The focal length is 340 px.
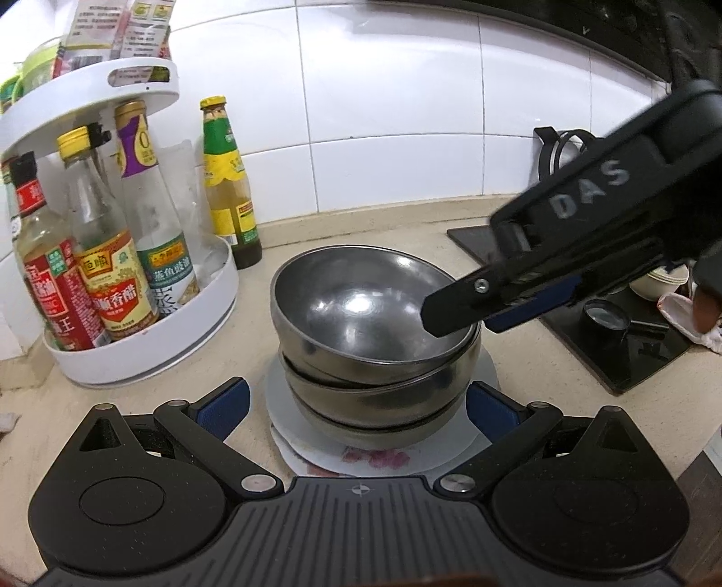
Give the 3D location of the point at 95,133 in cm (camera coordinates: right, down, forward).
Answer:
(-30.6, -19.8, 26.4)

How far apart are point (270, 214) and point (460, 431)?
1.573ft

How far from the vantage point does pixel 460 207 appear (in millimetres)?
615

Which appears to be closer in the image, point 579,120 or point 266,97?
point 266,97

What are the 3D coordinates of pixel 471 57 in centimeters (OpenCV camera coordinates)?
(20.5, -45.0, 46.9)

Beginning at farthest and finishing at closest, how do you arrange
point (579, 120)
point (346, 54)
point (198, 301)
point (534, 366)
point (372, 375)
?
point (579, 120)
point (346, 54)
point (198, 301)
point (534, 366)
point (372, 375)

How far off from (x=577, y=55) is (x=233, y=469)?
2.922ft

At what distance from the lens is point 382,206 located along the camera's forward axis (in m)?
0.59

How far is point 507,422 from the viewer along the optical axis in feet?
0.34

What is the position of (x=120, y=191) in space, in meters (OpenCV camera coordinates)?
(-0.239, -0.112, 0.262)

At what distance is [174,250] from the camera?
0.31 meters

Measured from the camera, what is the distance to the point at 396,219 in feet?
1.97

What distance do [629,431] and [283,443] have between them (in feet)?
0.67

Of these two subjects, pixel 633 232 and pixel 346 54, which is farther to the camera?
pixel 346 54

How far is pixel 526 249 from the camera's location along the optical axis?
0.07 m

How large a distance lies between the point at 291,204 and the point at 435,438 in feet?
1.54

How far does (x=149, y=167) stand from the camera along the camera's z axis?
267 mm

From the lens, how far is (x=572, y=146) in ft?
1.94

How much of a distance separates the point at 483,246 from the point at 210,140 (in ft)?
1.45

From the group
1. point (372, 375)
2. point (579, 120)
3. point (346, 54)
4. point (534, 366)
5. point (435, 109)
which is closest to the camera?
point (372, 375)

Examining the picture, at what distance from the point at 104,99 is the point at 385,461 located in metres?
0.37

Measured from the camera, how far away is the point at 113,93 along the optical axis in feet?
0.65
